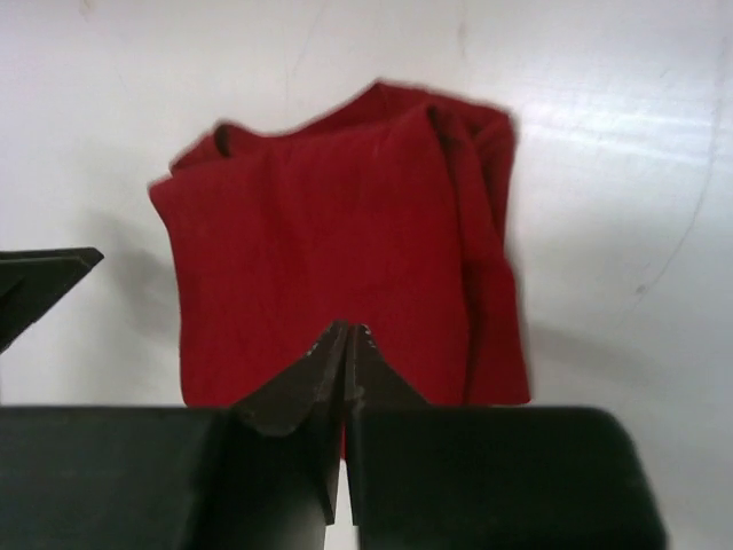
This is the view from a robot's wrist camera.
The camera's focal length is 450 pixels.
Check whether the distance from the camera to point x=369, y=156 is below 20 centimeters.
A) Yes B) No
B
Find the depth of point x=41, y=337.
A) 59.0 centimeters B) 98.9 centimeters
A
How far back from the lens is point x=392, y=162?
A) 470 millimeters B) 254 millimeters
B
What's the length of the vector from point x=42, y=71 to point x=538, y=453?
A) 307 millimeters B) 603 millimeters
B
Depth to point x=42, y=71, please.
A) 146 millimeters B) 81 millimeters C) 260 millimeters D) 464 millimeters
D
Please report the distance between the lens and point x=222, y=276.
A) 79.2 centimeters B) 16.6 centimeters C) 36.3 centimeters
C
